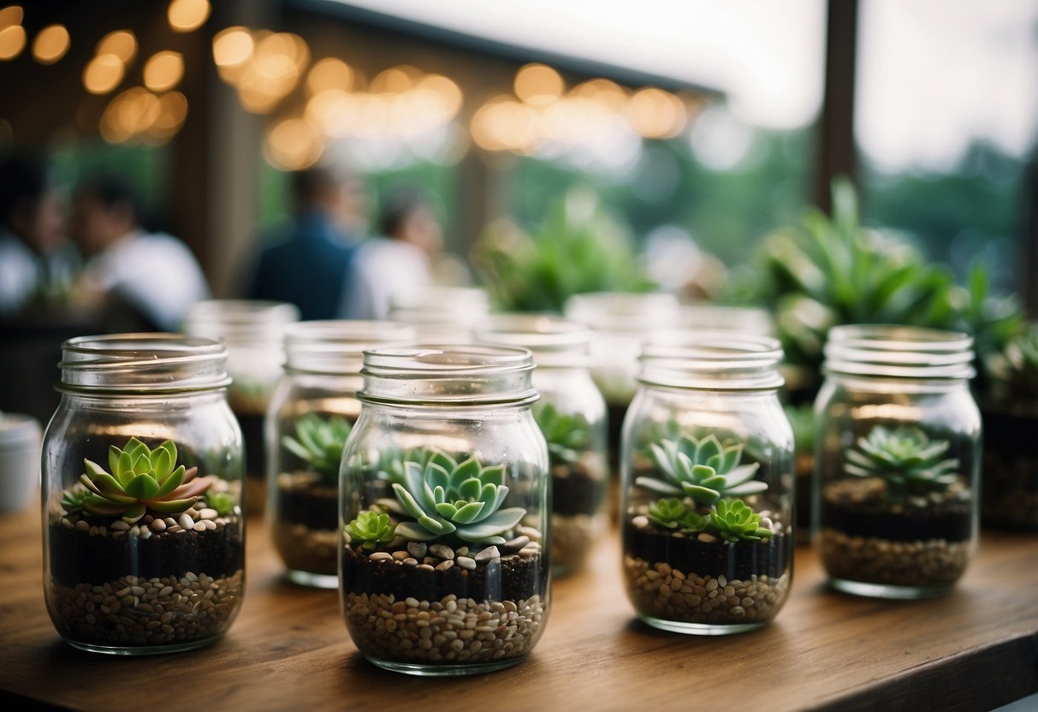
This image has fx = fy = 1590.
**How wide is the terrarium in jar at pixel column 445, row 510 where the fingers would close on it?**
About 8.1 cm

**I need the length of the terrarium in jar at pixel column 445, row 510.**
About 12.9 cm

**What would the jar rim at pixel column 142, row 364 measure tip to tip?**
About 6.8 cm

